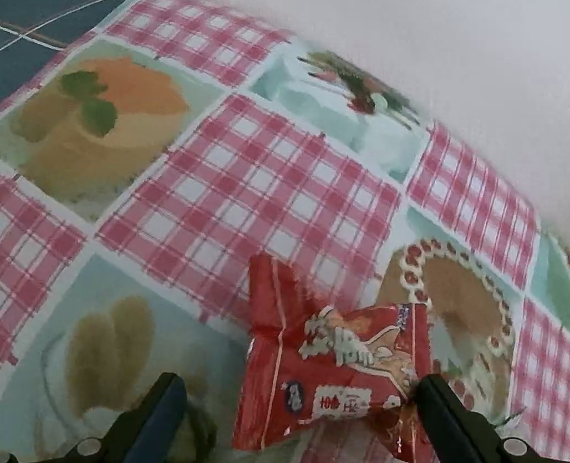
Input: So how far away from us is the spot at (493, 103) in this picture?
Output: 0.231 meters
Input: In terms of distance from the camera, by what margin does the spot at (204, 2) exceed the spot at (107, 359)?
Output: 0.111 meters
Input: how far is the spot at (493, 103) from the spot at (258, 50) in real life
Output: 0.189 meters
